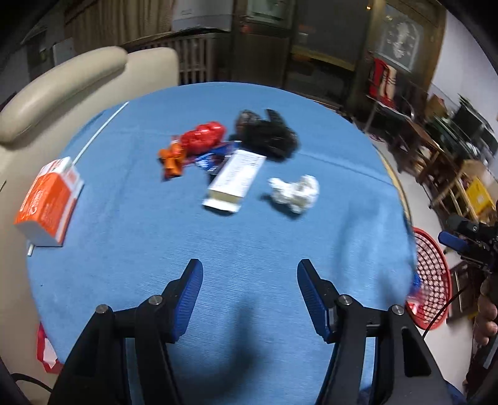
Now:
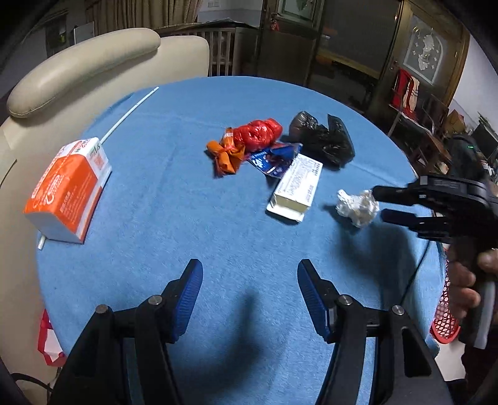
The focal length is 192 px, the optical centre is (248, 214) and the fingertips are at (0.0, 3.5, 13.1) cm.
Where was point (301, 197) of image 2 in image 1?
[234, 190]
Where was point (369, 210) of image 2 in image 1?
[305, 195]
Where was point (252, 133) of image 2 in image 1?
[195, 137]
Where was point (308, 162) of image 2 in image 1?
[248, 157]
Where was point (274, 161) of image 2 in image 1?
[218, 160]
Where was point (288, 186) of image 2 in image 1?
[223, 181]
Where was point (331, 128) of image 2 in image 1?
[271, 121]
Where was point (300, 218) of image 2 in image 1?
[234, 209]
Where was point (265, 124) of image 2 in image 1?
[207, 127]
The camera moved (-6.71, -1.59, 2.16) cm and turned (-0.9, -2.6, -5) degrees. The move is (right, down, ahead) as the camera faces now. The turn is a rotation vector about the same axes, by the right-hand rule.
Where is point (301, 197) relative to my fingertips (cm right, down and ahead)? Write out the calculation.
Same point in image 1: (234, 190)
Lens distortion: small
Corrected for the turn = (234, 190) rotated by (0.9, 2.6, 5) degrees = (245, 186)
Shift in x = 245 - 301 = -56 px
Pixels from centre = 245 - 248 = -3 px
Depth = (focal length * move right - pixels from centre * move ahead) / shift = (192 * (-6.71) - (-3) * 2.16) / (-56) = (-1288.32 - (-6.48)) / (-56) = -1281.84 / (-56) = 22.9 cm
Right of the camera: about 6.5 cm
Down from the camera: about -2.0 cm
Offset = (right, down, depth) - fingertips = (6.5, -2.0, 22.9) - (0.0, 3.5, 13.1) = (6.5, -5.5, 9.8) cm
Between the fingers? no
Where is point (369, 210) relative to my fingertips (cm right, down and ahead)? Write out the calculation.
Same point in image 1: (305, 195)
Lens distortion: too large to triangulate
Depth: about 20.4 cm
Right of the camera: about 15.1 cm
Down from the camera: about -0.4 cm
Offset = (right, down, depth) - fingertips = (15.1, -0.4, 20.4) - (0.0, 3.5, 13.1) = (15.1, -3.9, 7.3) cm
Between the fingers? no
